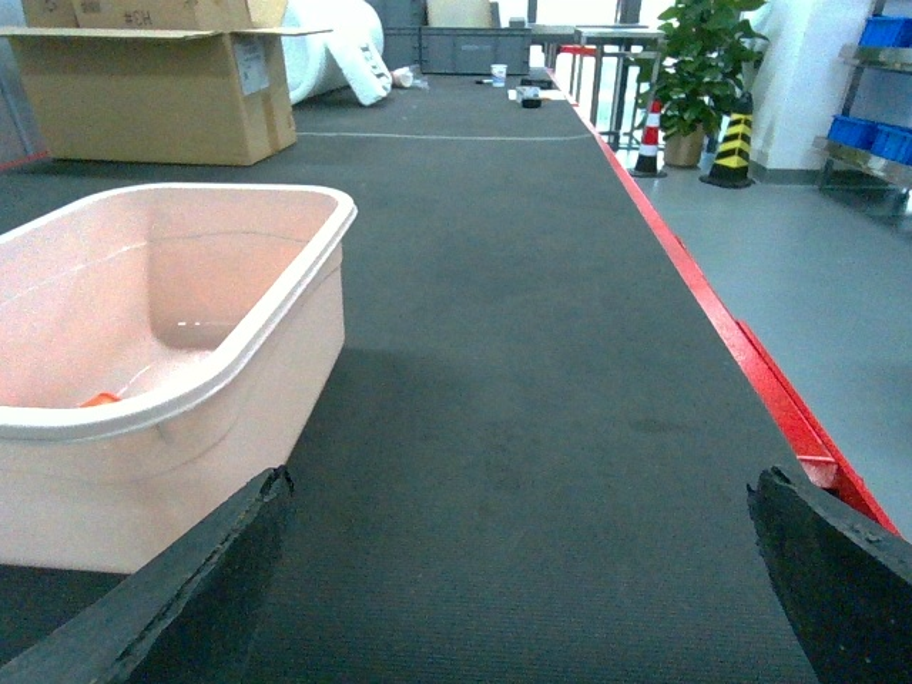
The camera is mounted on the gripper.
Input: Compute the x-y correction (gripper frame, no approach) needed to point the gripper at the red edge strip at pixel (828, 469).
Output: Right 10.3 inches / down 8.8 inches.
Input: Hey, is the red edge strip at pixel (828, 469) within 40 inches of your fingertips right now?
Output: Yep.
